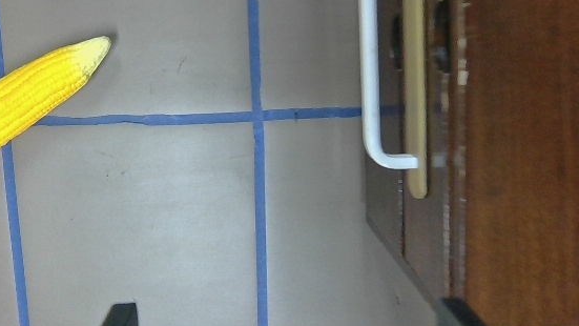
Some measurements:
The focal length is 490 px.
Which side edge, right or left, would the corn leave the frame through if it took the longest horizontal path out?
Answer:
Right
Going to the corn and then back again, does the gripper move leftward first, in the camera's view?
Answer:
Yes
